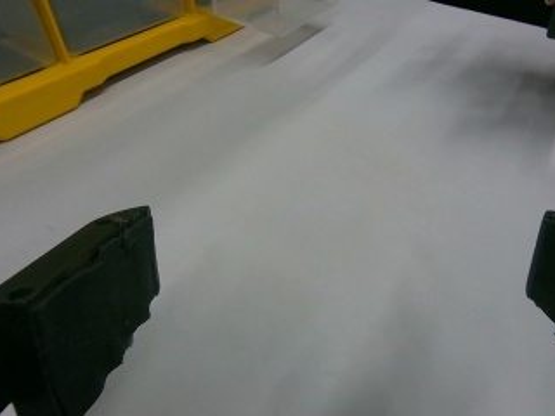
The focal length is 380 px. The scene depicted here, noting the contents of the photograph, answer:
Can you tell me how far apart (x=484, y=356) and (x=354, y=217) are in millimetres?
89

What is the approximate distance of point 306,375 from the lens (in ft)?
0.471

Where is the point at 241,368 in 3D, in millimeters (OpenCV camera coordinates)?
(-13, 61, 145)

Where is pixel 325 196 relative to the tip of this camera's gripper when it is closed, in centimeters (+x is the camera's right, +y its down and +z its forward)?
(0.9, -1.4, 9.9)

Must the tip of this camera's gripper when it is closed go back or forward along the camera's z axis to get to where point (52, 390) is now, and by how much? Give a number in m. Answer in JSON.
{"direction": "back", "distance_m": 0.050}

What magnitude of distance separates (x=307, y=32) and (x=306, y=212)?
251 mm

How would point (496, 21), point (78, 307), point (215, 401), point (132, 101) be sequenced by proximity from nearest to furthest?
point (78, 307) → point (215, 401) → point (132, 101) → point (496, 21)

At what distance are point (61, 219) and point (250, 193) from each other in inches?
3.76

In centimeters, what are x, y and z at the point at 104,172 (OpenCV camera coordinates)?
(-9.8, -2.0, 22.2)

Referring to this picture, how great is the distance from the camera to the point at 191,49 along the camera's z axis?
1.112 ft

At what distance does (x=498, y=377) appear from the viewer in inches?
5.62

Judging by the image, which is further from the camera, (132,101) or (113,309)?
(132,101)

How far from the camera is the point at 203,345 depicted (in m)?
0.151

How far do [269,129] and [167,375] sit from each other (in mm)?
167

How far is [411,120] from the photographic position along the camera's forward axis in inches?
10.62

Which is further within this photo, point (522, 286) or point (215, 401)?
point (522, 286)

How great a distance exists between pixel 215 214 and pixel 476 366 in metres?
0.139

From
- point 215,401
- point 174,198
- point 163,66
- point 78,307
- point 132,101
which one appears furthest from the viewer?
point 163,66

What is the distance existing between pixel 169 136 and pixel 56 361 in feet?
0.663

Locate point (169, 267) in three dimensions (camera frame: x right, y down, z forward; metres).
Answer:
(-0.049, 0.027, 0.177)

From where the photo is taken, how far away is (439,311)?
16.3 centimetres

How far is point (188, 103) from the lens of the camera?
27.7cm

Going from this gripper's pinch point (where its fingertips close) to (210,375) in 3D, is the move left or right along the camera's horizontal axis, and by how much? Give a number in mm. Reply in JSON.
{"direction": "left", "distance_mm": 43}

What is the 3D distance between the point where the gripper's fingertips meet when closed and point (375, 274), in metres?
0.073

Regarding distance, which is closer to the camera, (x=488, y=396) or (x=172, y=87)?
(x=488, y=396)

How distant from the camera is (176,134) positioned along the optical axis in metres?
0.250

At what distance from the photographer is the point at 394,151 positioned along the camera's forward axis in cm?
24.4
